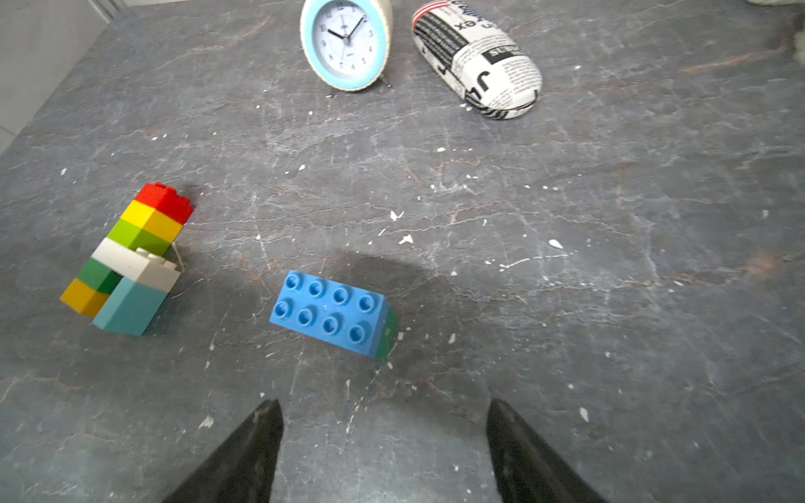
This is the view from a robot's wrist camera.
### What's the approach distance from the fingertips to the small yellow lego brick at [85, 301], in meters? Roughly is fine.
0.12 meters

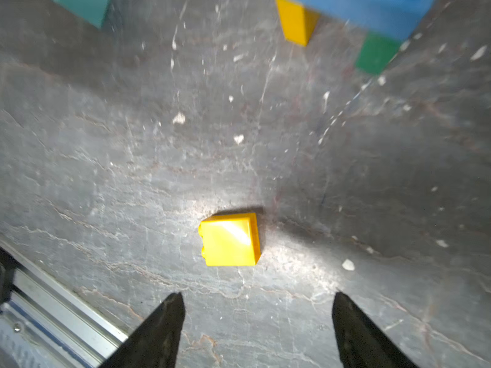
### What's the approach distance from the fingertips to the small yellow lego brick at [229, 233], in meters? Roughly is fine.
0.05 meters

